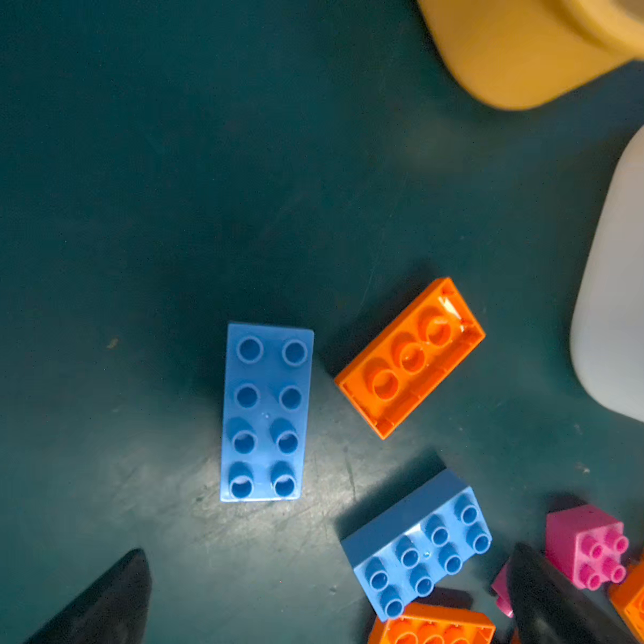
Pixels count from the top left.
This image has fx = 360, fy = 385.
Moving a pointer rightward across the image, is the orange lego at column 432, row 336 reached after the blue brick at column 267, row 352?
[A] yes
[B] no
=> [A] yes
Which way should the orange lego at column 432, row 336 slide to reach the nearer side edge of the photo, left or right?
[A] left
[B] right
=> [B] right
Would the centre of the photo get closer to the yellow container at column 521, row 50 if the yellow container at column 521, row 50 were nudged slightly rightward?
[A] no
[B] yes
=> [A] no
